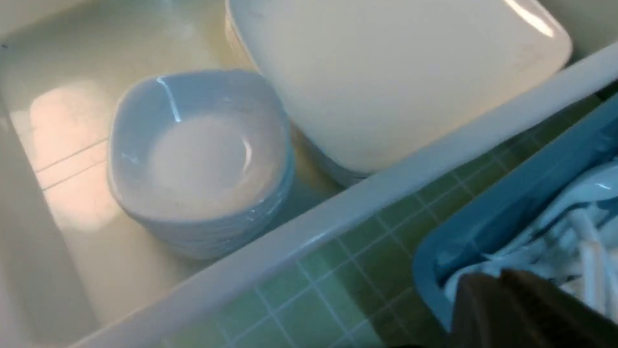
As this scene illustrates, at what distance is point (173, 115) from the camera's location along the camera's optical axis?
0.436 meters

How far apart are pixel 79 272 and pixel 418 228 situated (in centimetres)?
28.1

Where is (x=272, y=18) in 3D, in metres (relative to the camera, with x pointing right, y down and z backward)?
(-0.033, -0.141, -0.525)

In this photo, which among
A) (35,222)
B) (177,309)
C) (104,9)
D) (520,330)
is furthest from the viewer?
(104,9)

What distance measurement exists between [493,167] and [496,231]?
0.086 meters

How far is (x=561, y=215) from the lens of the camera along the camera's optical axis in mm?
492

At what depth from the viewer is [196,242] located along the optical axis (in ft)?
1.355

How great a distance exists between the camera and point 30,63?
0.553 meters

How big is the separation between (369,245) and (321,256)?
0.041 meters

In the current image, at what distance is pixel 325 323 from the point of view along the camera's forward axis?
0.463 m

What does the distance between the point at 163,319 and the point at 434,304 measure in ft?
0.562

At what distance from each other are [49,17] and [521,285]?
0.566 m

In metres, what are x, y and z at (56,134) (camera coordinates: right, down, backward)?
(-0.229, -0.036, -0.523)

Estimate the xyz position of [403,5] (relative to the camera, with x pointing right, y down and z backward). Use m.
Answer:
(0.085, -0.151, -0.526)

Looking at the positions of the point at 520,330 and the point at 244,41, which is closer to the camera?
the point at 520,330

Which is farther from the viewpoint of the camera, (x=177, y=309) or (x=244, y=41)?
(x=244, y=41)

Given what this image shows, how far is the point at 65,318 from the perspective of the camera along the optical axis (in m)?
0.391

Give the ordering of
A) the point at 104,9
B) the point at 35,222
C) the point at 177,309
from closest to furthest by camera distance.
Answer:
the point at 177,309, the point at 35,222, the point at 104,9

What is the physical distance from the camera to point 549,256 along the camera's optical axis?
478 millimetres

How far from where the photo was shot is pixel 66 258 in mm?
471

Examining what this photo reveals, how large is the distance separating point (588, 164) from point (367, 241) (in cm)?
18.5

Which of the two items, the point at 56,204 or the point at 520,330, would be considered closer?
the point at 520,330

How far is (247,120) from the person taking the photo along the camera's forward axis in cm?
43.2
